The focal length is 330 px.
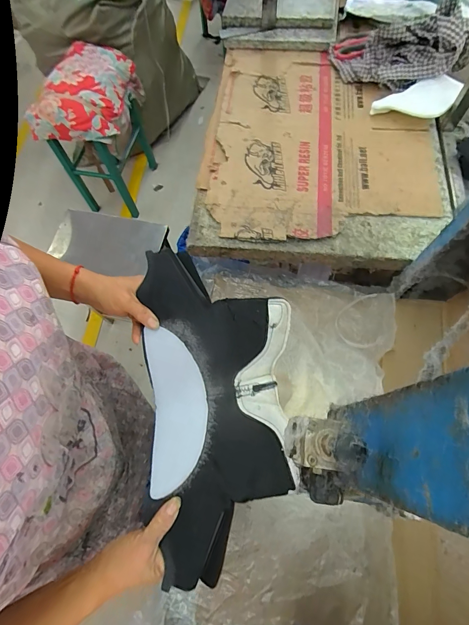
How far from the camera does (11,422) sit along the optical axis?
9.08 inches

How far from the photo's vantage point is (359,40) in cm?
80.9

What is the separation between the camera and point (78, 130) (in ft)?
3.724

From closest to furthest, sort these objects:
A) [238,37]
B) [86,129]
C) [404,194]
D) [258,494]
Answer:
[258,494], [404,194], [238,37], [86,129]

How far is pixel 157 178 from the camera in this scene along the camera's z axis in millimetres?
1624

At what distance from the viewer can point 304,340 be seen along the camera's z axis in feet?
2.169

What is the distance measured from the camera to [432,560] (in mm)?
496

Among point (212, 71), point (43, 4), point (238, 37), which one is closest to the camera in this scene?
point (238, 37)

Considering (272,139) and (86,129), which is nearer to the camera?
(272,139)

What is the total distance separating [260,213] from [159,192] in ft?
3.630

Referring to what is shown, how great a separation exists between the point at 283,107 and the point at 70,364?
2.492 ft

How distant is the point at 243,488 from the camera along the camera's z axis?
0.382m

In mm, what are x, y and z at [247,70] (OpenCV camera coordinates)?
(33, -619, 841)

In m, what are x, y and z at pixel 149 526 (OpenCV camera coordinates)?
(-0.094, 0.237, 0.358)

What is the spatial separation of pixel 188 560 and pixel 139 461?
11.29 inches

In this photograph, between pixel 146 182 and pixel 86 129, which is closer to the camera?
pixel 86 129

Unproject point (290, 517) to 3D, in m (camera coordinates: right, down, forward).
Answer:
(0.093, 0.340, 0.538)

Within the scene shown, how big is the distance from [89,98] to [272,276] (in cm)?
97.6

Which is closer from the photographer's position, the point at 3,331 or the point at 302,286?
the point at 3,331

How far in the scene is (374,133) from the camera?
2.404ft

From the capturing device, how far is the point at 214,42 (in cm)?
192.3

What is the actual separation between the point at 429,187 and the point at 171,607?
0.887 m

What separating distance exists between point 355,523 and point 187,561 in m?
0.301
